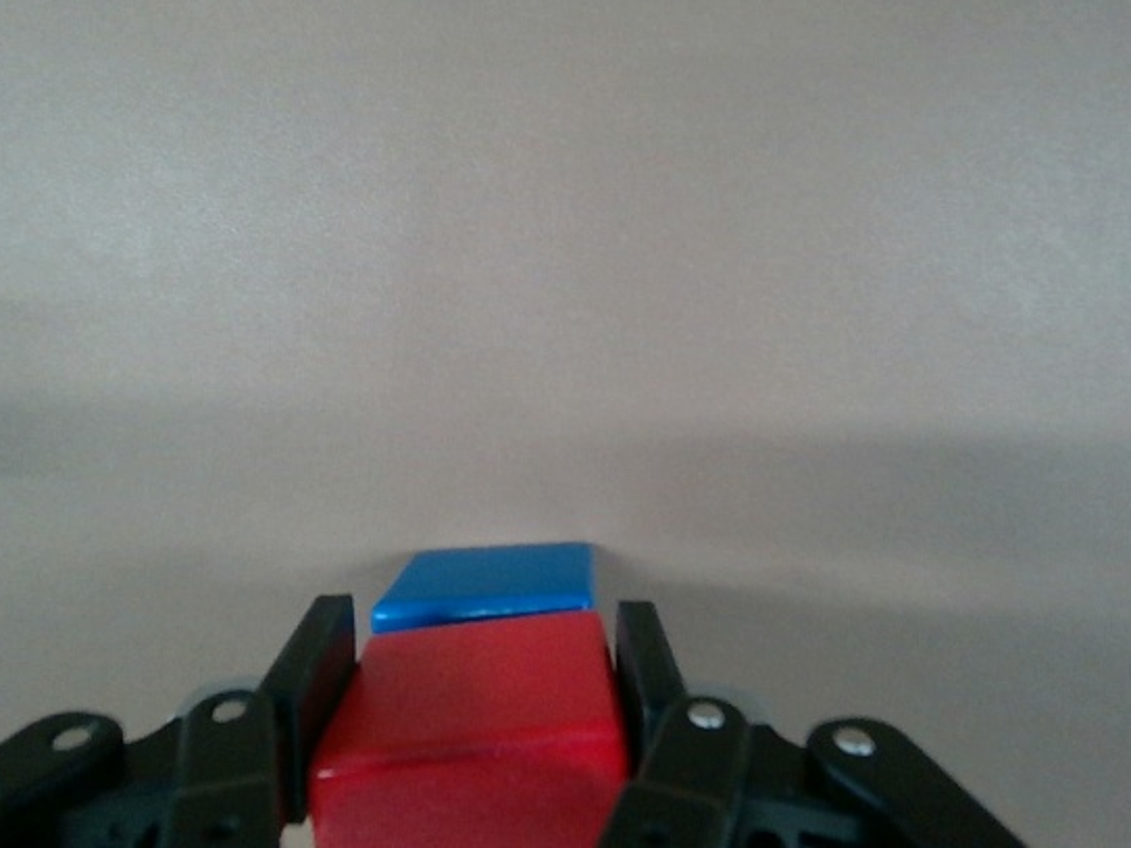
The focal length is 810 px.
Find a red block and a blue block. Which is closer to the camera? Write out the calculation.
Red block: at (471, 734), depth ≈ 12.3 cm
Blue block: at (490, 586), depth ≈ 19.0 cm
Compare the depths: 12.3 < 19.0
Closer to the camera: red block
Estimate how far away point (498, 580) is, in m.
0.20
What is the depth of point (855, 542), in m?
0.22
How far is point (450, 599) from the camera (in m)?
0.18
